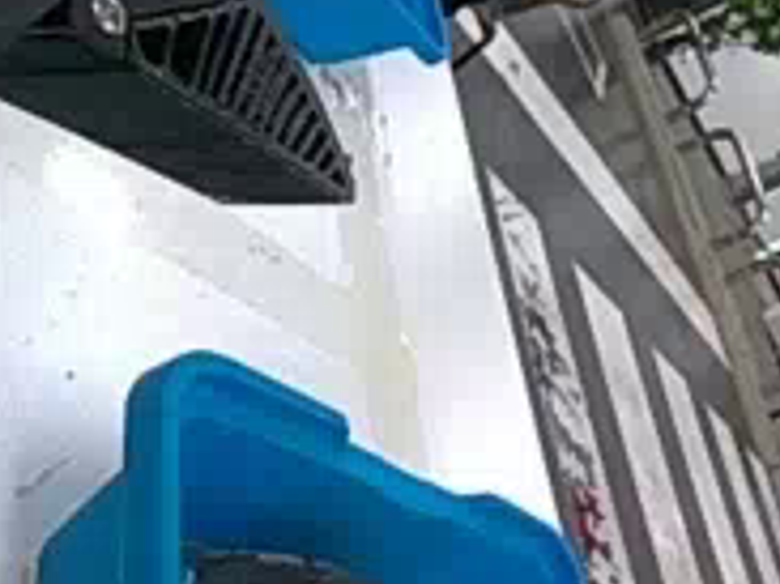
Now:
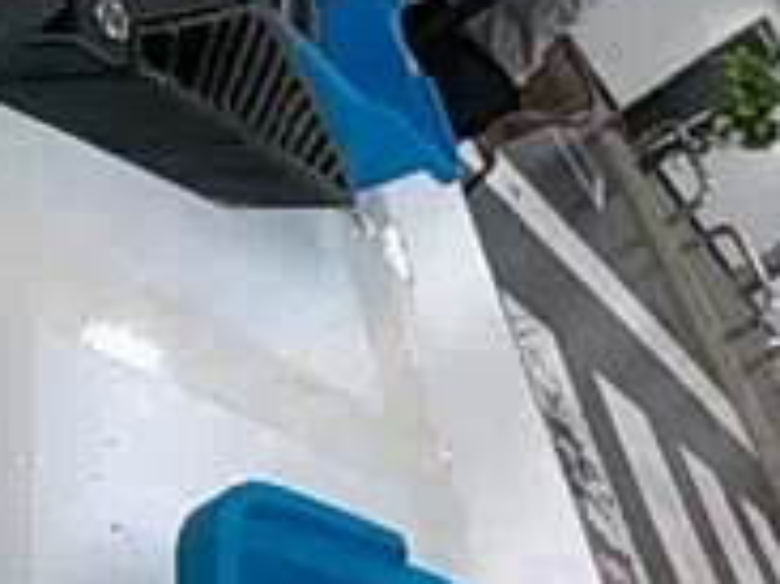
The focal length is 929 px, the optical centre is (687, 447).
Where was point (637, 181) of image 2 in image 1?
[641, 71]
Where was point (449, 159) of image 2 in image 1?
[436, 40]
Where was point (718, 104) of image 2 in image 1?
[734, 0]
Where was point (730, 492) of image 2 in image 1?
[699, 401]
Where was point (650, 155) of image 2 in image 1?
[658, 45]
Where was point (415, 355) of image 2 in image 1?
[384, 235]
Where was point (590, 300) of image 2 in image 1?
[579, 191]
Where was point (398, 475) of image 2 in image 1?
[354, 353]
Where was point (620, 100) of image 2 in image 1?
out of view
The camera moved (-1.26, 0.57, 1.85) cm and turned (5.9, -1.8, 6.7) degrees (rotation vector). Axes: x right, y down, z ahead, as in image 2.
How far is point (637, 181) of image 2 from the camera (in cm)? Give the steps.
Same point in image 1: (641, 71)
Lens distortion: small
Without the rotation = (641, 71) rotated by (-5.9, 1.8, -6.7) degrees = (635, 184)
Disparity in y = 184 - 181 = 3 px, too small to triangulate
Estimated depth ≈ 760.8 cm
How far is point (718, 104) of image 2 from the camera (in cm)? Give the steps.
Same point in image 1: (734, 0)
Lens distortion: small
Without the rotation = (734, 0) rotated by (-5.9, 1.8, -6.7) degrees = (716, 108)
Disparity in y = 108 - 104 = 4 px, too small to triangulate
Estimated depth ≈ 746.3 cm
